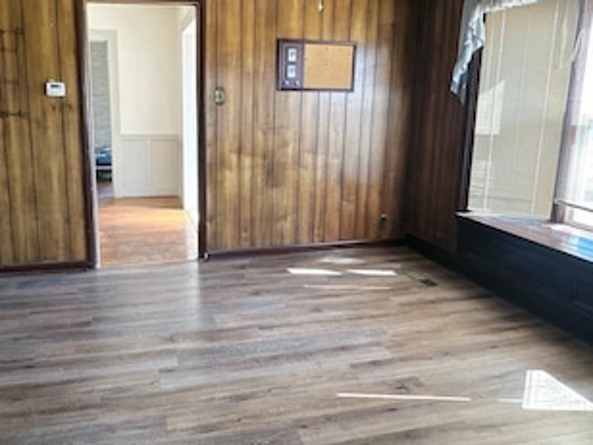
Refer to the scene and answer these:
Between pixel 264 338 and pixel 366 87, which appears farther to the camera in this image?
pixel 366 87

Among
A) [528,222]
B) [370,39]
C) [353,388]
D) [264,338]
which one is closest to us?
[353,388]

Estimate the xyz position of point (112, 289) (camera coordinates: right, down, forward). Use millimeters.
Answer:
(-1310, 465, 3386)

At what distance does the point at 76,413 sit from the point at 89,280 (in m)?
1.67

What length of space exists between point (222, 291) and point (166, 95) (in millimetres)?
3851

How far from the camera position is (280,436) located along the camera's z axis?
77.8 inches

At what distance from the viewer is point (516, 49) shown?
134 inches

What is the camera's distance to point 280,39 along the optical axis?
12.7 ft

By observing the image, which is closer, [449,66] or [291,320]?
[291,320]

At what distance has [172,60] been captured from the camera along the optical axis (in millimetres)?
6306

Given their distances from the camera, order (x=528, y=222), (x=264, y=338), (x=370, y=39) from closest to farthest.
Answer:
(x=264, y=338) → (x=528, y=222) → (x=370, y=39)

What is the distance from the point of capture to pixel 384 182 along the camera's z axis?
449 cm

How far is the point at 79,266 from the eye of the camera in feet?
12.3

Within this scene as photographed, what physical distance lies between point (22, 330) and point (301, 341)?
159 cm

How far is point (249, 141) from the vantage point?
3.99 meters

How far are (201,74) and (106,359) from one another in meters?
2.27

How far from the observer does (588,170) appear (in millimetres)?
3151

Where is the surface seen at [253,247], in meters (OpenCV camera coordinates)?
(-0.40, 0.20, 4.21)

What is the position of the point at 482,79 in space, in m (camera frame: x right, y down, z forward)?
(1.33, -1.05, 3.63)

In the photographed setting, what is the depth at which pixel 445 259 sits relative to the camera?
4.07 meters

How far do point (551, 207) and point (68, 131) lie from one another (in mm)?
3443

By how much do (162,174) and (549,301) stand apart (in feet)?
16.4
